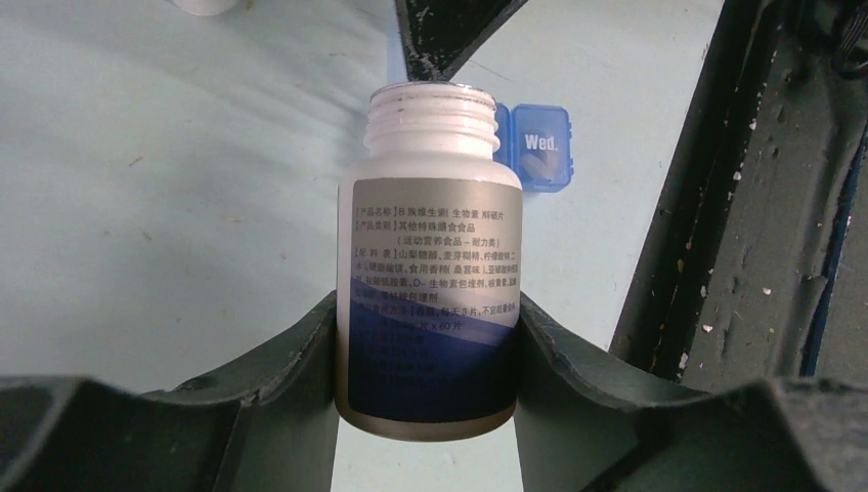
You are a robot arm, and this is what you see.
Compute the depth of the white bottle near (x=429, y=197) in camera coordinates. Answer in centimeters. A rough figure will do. It's 10 cm away.
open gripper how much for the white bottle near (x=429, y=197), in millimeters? Roughly 45 mm.
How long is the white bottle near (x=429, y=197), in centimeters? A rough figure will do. I make the white bottle near (x=429, y=197) about 8 cm.
